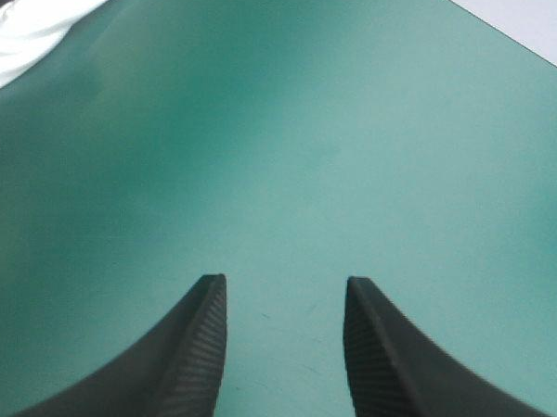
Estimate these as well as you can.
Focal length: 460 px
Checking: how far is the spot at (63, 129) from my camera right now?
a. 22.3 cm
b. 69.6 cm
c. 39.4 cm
c
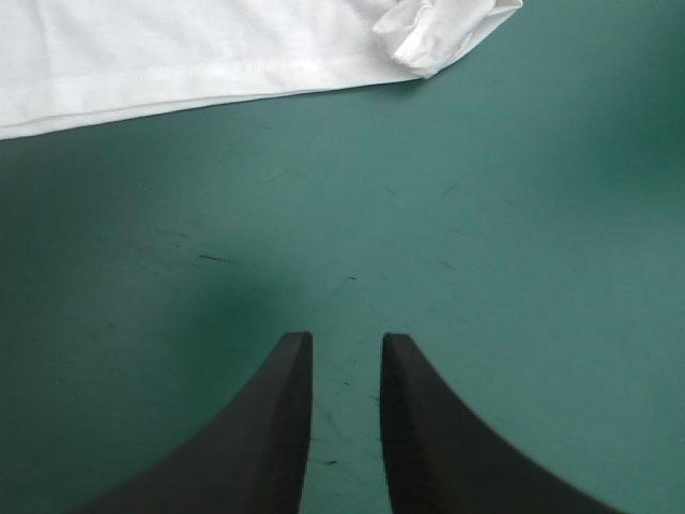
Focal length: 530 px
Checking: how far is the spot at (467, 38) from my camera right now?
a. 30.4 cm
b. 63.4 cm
a
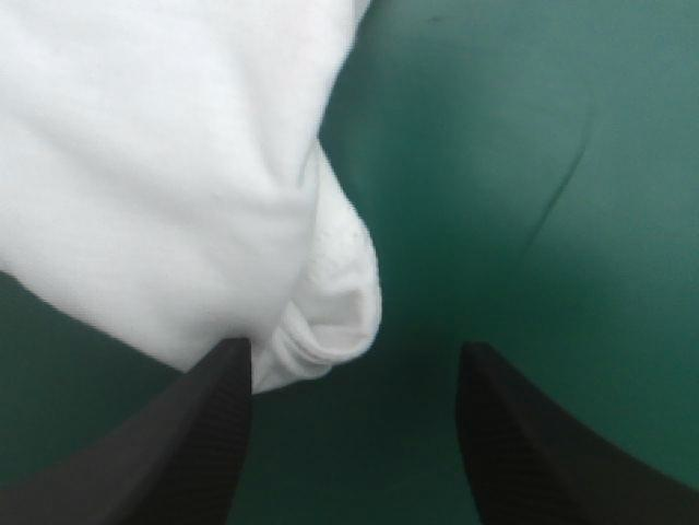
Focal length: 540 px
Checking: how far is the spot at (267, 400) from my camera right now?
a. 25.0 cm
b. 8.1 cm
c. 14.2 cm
c
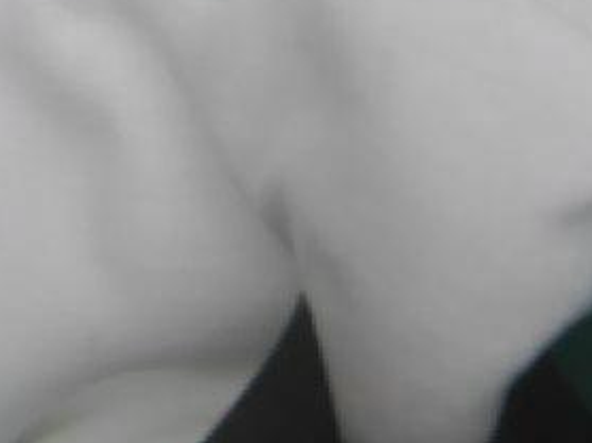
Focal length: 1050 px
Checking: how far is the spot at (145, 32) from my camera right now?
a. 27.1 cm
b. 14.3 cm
b
